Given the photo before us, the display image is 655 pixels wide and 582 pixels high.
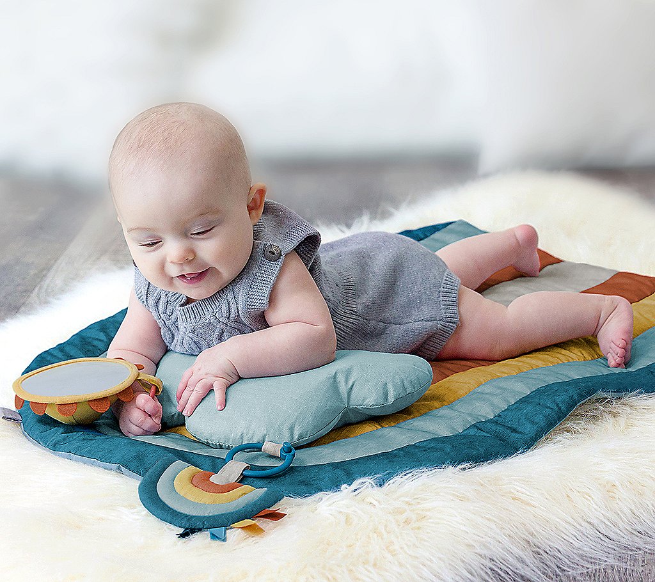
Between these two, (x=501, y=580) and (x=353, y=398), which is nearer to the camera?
(x=501, y=580)

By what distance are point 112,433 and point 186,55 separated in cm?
197

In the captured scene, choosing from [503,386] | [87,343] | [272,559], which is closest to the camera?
[272,559]

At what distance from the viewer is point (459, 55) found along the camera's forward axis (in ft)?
9.84

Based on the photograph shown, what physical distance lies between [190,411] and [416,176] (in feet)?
6.65

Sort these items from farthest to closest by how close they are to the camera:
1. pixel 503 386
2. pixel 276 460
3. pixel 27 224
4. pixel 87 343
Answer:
pixel 27 224, pixel 87 343, pixel 503 386, pixel 276 460

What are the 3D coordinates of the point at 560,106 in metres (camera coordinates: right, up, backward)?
(0.84, 0.67, -2.95)

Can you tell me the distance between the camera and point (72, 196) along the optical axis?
2.84m

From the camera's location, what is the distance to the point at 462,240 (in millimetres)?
1629

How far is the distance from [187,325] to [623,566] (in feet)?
2.22

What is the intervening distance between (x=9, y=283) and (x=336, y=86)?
1331 millimetres

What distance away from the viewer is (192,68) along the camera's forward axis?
286cm

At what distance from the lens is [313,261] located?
50.2 inches

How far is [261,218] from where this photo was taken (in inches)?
49.6

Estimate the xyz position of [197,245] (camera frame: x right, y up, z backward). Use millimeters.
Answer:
(-173, 60, -1083)

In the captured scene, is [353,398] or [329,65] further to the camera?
[329,65]

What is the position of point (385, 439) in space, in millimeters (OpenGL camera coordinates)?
(78, -201, -1104)

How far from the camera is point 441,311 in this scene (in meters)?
1.37

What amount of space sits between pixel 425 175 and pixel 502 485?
214cm

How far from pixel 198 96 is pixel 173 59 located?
6.0 inches

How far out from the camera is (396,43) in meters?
2.97

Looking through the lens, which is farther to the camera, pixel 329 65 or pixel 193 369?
pixel 329 65

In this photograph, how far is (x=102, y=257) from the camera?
2432 millimetres
